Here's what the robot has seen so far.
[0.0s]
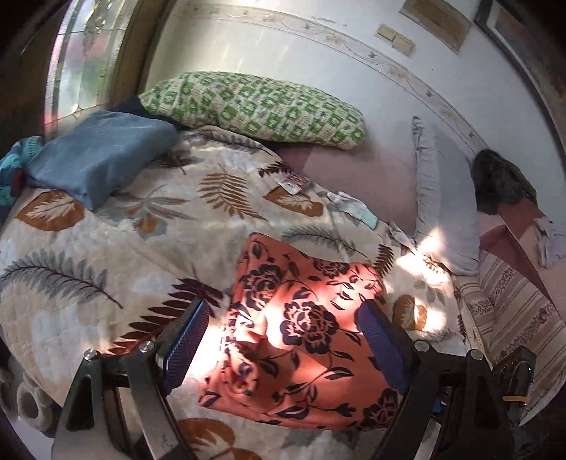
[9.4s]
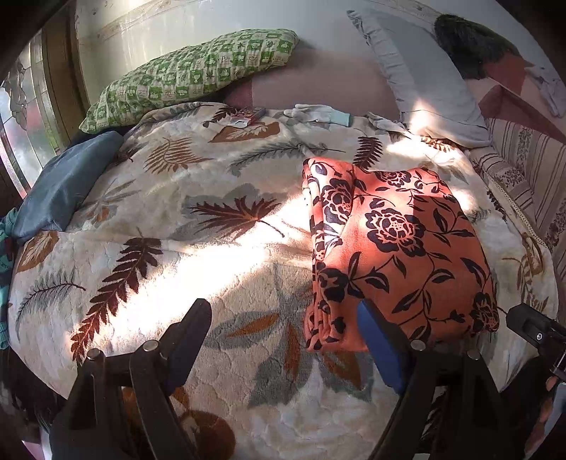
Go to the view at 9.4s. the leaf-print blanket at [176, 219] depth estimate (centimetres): 26.9
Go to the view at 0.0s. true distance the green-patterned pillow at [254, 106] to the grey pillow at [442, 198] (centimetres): 63.4
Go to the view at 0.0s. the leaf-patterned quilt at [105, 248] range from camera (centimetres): 22.0
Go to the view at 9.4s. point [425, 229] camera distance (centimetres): 20.8
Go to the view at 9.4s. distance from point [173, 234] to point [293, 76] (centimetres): 53.5
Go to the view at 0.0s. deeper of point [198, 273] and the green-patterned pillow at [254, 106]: green-patterned pillow at [254, 106]
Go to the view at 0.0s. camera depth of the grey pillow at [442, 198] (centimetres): 55.2
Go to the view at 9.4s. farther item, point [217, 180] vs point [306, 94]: point [306, 94]
